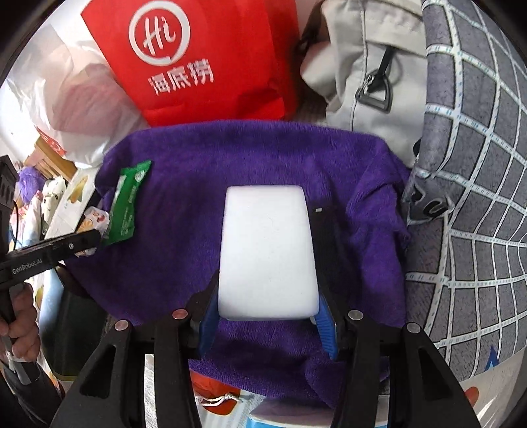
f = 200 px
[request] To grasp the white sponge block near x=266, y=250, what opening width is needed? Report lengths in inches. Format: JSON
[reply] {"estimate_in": 2}
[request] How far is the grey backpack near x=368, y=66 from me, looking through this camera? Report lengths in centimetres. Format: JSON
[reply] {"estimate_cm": 12}
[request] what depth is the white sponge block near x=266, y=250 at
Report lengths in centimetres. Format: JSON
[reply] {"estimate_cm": 11}
